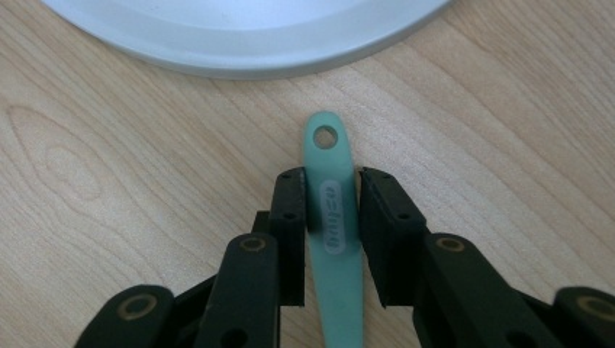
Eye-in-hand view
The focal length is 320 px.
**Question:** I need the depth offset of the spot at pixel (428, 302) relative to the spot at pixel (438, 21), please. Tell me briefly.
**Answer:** Approximately -0.038 m.

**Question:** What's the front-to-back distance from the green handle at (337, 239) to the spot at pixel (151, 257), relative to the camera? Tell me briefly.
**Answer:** Looks like 0.023 m.

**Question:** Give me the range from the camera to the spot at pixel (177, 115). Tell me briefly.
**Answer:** Somewhere near 0.111 m.

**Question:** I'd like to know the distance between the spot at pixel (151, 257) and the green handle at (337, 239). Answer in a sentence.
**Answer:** My estimate is 0.070 m.

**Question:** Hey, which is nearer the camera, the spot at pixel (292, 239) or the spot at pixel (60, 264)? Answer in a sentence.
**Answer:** It's the spot at pixel (292, 239).

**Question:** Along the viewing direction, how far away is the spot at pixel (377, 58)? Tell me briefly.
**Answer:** Roughly 0.108 m.

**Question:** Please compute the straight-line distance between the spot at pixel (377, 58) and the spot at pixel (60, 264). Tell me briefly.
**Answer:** Close to 0.137 m.

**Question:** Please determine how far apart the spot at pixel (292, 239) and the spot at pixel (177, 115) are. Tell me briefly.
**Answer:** Approximately 0.068 m.

